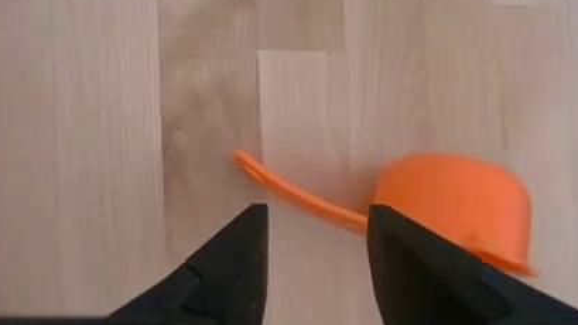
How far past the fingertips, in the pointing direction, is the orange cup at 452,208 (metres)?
0.067 m
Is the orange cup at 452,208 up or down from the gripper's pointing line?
down
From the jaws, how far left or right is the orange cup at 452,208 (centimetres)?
right by 6.0 cm
